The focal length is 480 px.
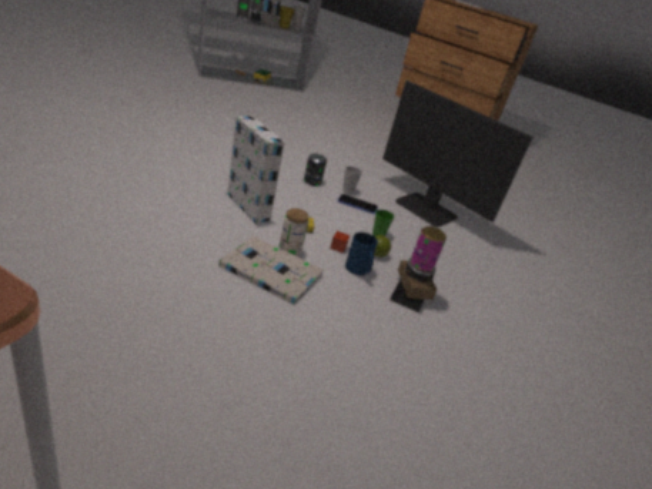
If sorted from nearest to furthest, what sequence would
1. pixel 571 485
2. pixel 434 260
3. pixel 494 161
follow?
1. pixel 571 485
2. pixel 434 260
3. pixel 494 161

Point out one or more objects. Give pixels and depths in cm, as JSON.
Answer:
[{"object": "mug", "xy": [361, 254], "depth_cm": 139.3}, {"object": "can", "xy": [428, 248], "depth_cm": 130.6}, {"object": "box", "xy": [254, 168], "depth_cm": 148.7}]

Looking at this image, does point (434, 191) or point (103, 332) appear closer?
point (103, 332)

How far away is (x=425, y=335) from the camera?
1274 millimetres

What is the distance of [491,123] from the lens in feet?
5.290

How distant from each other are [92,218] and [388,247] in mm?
871

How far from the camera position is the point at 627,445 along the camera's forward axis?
43.30 inches

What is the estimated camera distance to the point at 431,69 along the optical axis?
95.05 inches

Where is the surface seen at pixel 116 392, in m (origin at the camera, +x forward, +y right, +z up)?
(0.951, -0.403, -0.285)

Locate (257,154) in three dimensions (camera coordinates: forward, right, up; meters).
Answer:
(1.458, -0.205, 0.273)

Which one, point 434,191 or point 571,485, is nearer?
point 571,485

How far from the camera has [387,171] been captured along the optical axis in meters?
2.136

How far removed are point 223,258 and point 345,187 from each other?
0.679 meters

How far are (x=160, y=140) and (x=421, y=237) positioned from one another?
1.151 metres

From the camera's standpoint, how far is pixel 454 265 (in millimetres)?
1596

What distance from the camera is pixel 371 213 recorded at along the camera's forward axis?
1771 millimetres

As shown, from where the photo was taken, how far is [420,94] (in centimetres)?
177.7

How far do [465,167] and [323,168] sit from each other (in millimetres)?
529
